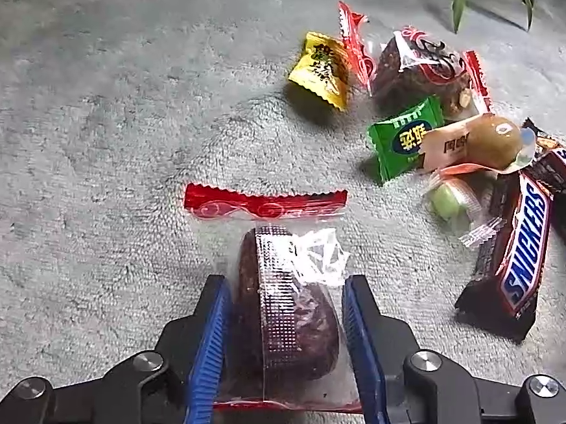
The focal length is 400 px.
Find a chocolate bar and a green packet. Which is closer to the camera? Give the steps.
Chocolate bar: pixel (497, 301), depth ≈ 13.8 cm
Green packet: pixel (397, 137), depth ≈ 16.5 cm
Depths: 13.8 < 16.5
Closer to the camera: chocolate bar
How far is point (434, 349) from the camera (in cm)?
13.5
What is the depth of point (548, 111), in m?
0.215
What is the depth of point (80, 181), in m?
0.142
